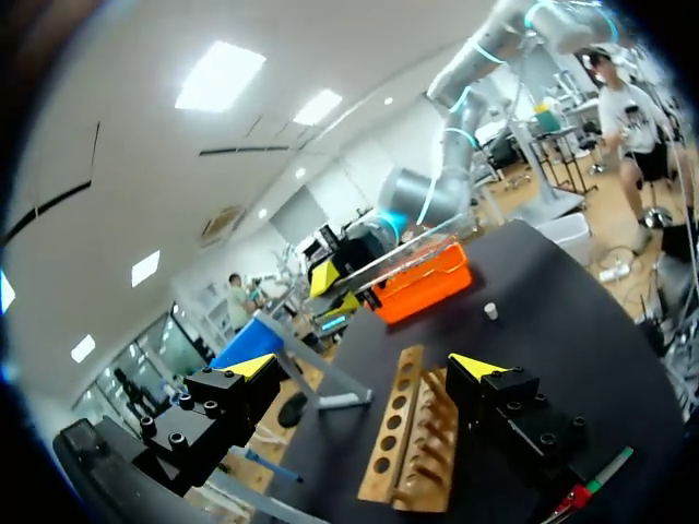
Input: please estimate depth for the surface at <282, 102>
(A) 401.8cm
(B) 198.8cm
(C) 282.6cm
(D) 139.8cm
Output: (B)
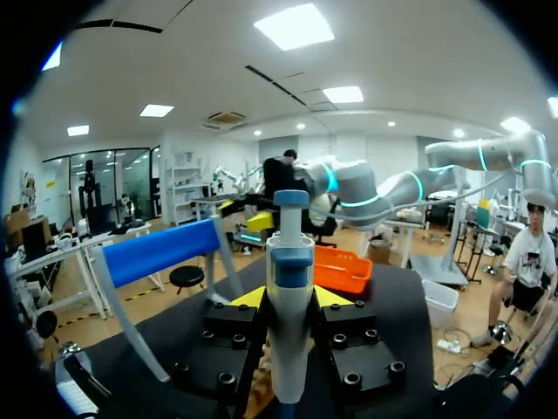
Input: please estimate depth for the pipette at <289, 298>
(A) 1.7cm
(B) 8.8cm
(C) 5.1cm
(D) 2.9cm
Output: (B)
